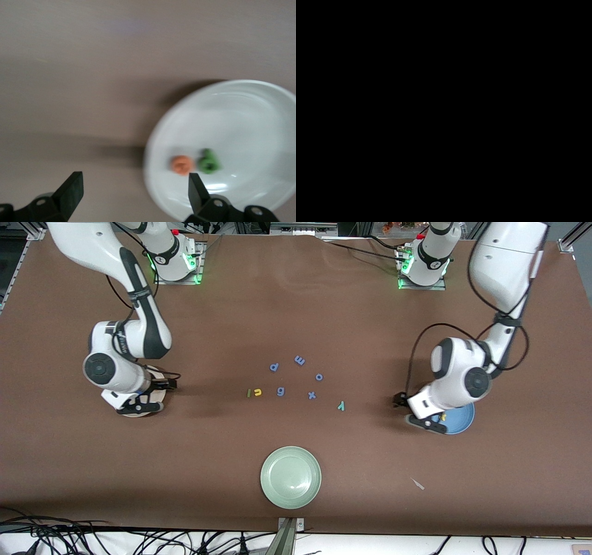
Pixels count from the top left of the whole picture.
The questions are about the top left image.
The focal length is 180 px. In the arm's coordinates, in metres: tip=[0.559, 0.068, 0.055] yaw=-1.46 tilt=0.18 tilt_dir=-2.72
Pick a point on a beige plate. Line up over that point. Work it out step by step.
Beige plate: pixel (240, 139)
Where the gripper would land: (137, 146)
Gap right in the picture ~ 0.129 m
Gap up in the picture ~ 0.006 m
Picture right, in the arm's axes = (cos(yaw), sin(yaw)) = (cos(-1.46), sin(-1.46)) = (0.111, -0.994)
Picture up, in the arm's axes = (-sin(yaw), cos(yaw)) = (0.994, 0.111)
Move = gap right * picture right + gap up * picture up = 0.129 * (0.111, -0.994) + 0.006 * (0.994, 0.111) = (0.020, -0.128) m
Target = tip + move = (0.559, 0.068) + (0.020, -0.128) = (0.579, -0.060) m
Distance to move = sqrt(0.020**2 + (-0.128)**2) = 0.130 m
Lined up to begin with (within 0.02 m)? 0.130 >= 0.02, so no
